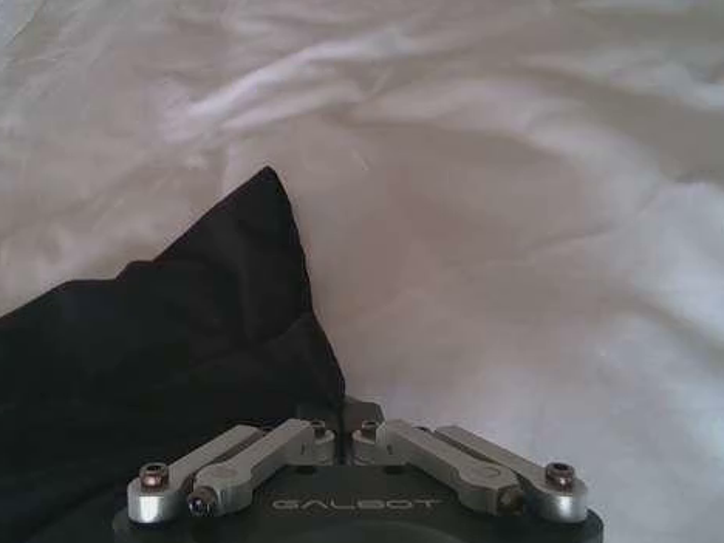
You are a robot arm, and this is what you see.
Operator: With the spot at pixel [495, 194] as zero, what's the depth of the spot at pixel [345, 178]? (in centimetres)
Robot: ~4.7 centimetres
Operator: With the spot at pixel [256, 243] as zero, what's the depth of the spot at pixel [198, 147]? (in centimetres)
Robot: ~16.1 centimetres
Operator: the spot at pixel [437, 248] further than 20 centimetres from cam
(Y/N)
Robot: Y
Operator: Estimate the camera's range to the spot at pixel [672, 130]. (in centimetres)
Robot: ~27.5 centimetres
